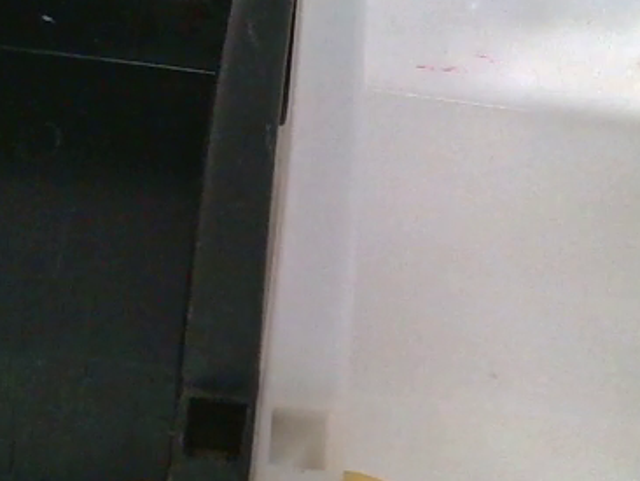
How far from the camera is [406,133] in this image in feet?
0.693

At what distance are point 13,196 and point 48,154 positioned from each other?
0.054 feet

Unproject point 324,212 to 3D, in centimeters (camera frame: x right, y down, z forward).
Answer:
(0.0, -0.4, 9.3)

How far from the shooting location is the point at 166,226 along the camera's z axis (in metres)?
0.188

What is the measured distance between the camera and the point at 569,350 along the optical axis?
188 millimetres

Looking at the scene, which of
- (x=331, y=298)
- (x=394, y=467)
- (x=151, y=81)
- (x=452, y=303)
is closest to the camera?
(x=331, y=298)

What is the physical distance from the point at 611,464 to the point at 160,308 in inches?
4.67

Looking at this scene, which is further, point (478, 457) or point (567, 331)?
point (567, 331)

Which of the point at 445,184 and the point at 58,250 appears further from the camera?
the point at 445,184

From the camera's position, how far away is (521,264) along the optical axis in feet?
0.647

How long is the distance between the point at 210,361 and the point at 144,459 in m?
0.091

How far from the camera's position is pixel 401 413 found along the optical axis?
171 millimetres

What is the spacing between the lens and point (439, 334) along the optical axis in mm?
182

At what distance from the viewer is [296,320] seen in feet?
0.277

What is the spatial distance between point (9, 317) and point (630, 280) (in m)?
0.168

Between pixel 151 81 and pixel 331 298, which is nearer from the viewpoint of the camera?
pixel 331 298

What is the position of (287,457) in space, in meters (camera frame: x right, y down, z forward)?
(-0.004, 0.024, 0.076)

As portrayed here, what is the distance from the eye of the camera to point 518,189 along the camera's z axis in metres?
0.209

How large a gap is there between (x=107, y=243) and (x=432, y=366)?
9.1 centimetres

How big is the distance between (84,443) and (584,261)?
0.143 metres

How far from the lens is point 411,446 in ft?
0.548

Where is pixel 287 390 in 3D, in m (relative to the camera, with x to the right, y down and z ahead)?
(-0.004, 0.018, 0.080)

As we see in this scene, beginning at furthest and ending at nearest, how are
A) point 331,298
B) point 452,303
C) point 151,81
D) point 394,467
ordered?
1. point 151,81
2. point 452,303
3. point 394,467
4. point 331,298
